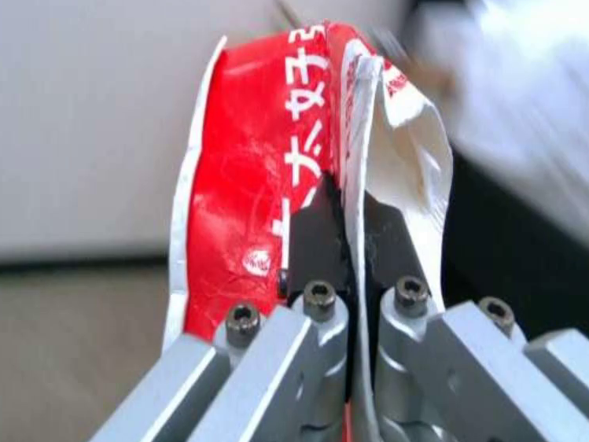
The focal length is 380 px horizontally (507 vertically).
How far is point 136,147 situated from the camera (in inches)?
32.77

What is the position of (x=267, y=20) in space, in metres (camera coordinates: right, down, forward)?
(-0.054, -0.309, 0.777)

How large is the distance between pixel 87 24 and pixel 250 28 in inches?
12.33

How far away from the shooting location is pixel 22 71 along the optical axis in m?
0.758

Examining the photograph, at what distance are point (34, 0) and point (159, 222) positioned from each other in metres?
0.401

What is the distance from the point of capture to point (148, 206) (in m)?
0.882

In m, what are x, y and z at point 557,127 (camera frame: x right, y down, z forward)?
(0.329, -0.088, 0.464)

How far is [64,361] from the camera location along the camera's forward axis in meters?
0.836

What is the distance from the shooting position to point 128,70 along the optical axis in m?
0.778

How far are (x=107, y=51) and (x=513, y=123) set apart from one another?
29.07 inches

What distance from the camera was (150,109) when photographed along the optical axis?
808mm

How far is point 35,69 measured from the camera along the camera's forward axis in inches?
29.90

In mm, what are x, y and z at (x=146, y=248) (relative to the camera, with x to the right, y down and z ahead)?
(-348, 46, 919)

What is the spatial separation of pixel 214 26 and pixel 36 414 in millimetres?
649

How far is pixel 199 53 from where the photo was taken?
2.563 feet

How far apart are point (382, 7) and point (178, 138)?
0.484m

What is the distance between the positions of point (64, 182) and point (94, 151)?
0.089 m

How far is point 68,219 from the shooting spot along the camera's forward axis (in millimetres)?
875
